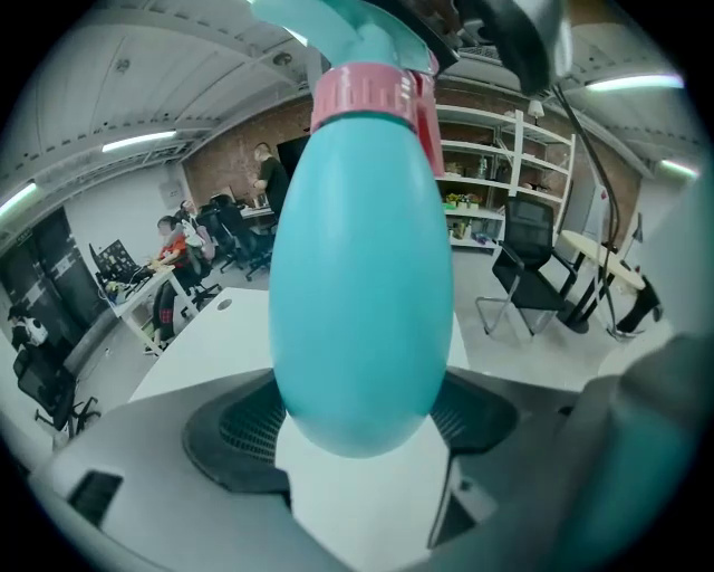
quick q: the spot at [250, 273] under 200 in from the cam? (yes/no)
Yes
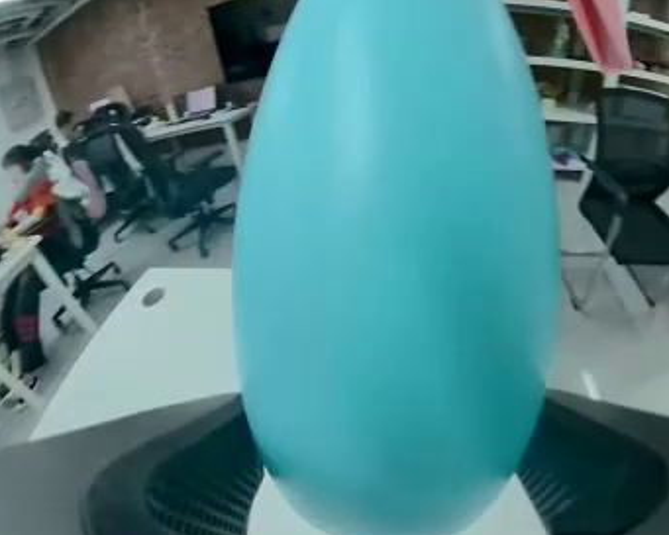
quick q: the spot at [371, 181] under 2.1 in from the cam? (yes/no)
Yes
